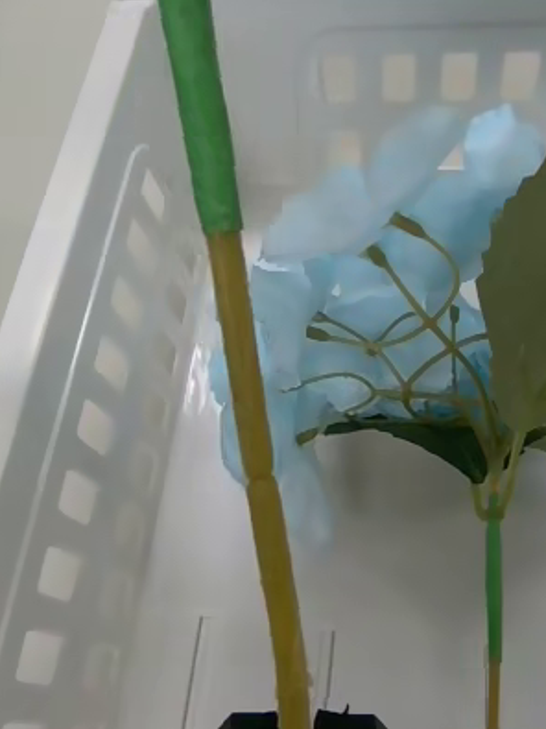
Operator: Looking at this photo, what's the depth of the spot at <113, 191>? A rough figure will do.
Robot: 27 cm
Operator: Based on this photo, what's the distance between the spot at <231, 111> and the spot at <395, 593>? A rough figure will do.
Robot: 22 cm
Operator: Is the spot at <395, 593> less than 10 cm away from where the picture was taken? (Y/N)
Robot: N
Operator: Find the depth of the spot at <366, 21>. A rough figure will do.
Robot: 29 cm
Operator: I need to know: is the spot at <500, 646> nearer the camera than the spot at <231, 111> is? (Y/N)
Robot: Y
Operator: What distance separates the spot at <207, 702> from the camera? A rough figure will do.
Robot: 27 cm
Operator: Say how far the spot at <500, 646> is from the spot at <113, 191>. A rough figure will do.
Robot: 22 cm
